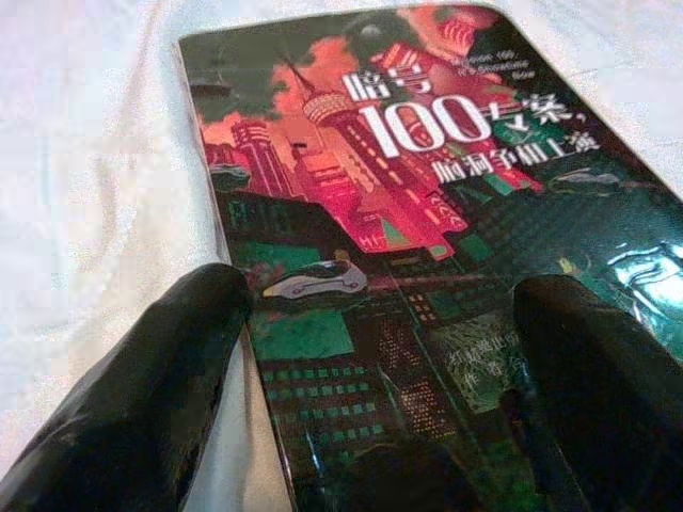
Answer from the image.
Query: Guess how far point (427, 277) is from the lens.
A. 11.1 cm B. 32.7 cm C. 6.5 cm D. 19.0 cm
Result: A
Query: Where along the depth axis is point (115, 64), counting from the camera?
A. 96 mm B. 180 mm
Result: B
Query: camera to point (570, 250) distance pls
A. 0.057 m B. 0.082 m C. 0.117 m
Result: C
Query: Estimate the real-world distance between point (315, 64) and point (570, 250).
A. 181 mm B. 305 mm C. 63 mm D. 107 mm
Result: D
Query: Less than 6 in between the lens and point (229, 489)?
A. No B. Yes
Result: B
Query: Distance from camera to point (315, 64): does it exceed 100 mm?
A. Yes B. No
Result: A
